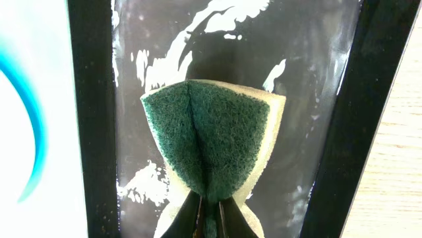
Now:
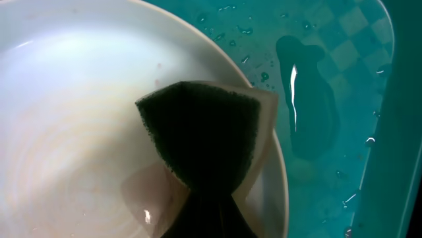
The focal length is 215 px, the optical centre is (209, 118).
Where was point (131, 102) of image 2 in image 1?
out of view
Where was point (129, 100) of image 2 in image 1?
out of view
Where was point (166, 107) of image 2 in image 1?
moved
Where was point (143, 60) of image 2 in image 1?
out of view
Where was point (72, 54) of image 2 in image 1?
out of view
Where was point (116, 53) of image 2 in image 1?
out of view
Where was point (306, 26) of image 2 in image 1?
out of view
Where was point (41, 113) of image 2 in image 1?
out of view
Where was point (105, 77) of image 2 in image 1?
out of view
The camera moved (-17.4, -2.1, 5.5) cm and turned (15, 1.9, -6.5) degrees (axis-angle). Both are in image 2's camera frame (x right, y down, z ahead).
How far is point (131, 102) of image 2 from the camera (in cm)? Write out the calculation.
In image 1: out of view, so can't triangulate
Estimated depth ≈ 11.1 cm
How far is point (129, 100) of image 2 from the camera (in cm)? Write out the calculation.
In image 1: out of view, so can't triangulate
Estimated depth ≈ 11.1 cm
